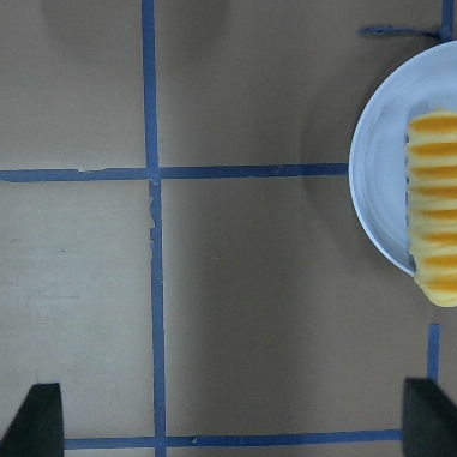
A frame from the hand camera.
Q: The bread at (455, 247): nearer than 600 millimeters to the end effector's fingertips? (Y/N)
A: Y
